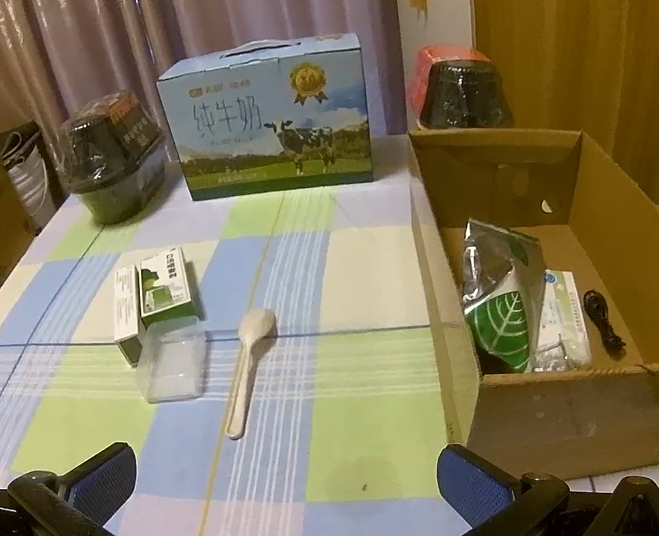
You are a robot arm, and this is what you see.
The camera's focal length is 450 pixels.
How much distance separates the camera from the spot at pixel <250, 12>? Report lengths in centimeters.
138.0 centimeters
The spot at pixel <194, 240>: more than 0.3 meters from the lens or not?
Yep
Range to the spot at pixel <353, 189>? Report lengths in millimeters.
659 millimeters
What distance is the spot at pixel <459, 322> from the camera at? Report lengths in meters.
0.269 meters
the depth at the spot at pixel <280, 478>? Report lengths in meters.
0.326 meters
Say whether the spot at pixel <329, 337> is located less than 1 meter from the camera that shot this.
Yep
